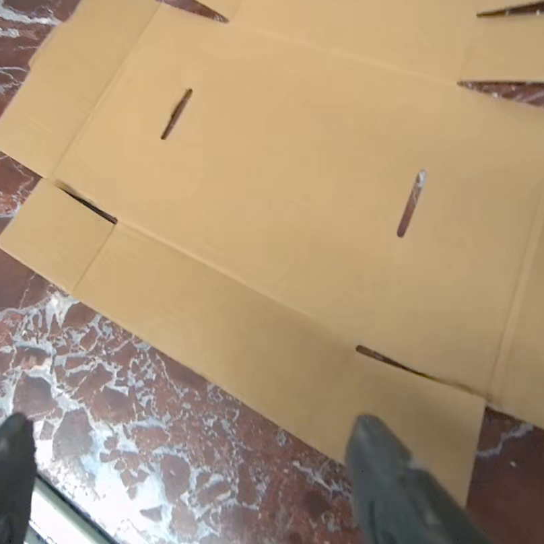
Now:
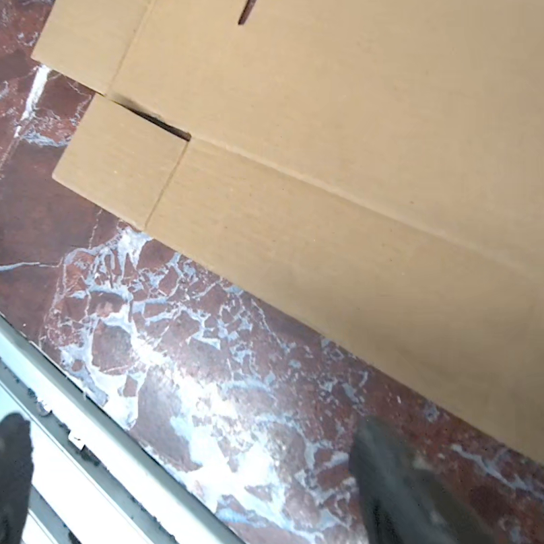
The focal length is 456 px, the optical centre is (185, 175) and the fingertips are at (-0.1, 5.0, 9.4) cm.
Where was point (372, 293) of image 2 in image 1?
[246, 348]
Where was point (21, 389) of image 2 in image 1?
out of view
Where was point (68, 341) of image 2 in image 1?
out of view
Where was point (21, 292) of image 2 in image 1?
out of view
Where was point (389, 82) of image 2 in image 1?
[264, 196]
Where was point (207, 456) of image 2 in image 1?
[110, 487]
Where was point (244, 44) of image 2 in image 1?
[164, 155]
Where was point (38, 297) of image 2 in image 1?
out of view
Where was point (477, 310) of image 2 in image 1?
[313, 361]
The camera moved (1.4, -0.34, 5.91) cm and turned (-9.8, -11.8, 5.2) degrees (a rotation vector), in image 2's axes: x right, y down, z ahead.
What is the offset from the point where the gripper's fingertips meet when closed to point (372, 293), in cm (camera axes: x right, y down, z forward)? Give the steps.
Same point in image 1: (246, 348)
Lens distortion: small, but non-square pixels can throw off triangulation
Depth ≈ 16.7 cm
Right of the camera ≈ 6.9 cm
Down from the camera ≈ 4.0 cm
From the fingertips = (right, down, depth) − fingertips = (6.9, 4.0, 16.7) − (-0.1, 5.0, 9.4) = (7.0, -1.0, 7.3) cm
Would the fingertips close on that exact spot? no
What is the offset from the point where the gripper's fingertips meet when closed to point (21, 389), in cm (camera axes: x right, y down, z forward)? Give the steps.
Same point in image 1: out of view, so can't triangulate
Depth ≈ 23.2 cm
Right of the camera ≈ -8.3 cm
Down from the camera ≈ 10.2 cm
From the fingertips = (right, down, depth) − fingertips = (-8.3, 10.2, 23.2) − (-0.1, 5.0, 9.4) = (-8.2, 5.2, 13.8) cm
Would the fingertips close on that exact spot? no
